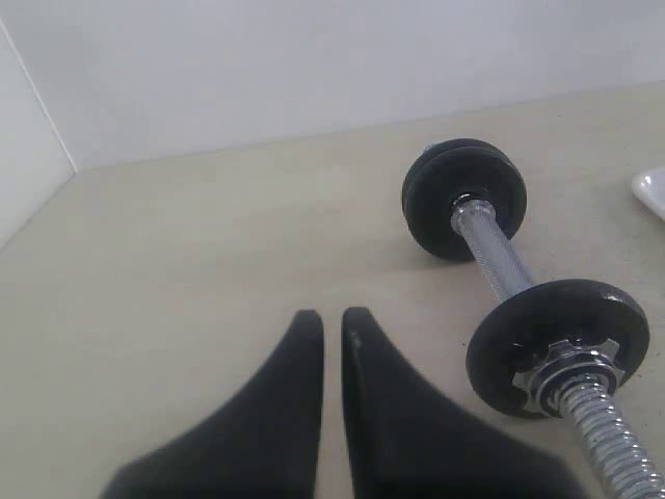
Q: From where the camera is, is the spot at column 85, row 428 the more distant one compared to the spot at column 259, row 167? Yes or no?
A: No.
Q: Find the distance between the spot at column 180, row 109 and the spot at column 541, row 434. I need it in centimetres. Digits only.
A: 55.9
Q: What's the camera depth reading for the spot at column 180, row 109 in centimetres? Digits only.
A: 66.3
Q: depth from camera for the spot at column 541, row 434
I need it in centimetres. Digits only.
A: 27.5
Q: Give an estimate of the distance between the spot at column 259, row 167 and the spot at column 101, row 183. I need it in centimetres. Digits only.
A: 21.6
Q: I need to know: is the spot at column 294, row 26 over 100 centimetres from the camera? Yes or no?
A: No.
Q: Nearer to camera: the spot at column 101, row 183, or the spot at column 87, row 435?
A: spot at column 87, row 435
